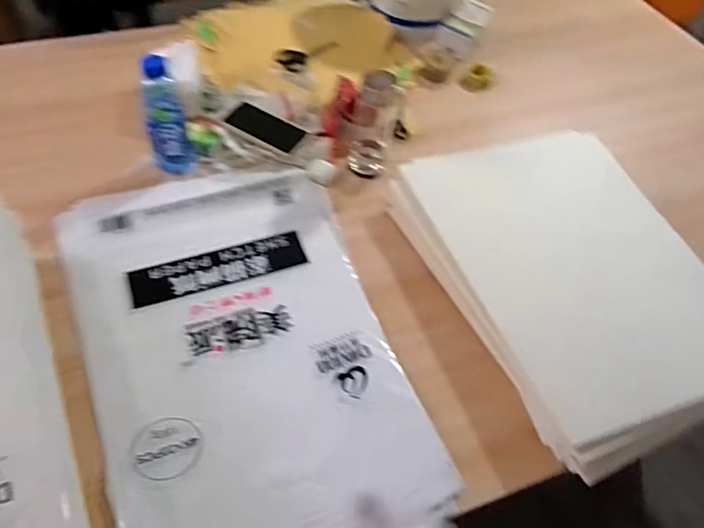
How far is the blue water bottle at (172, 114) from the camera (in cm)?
88.9
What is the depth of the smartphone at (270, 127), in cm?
101.6
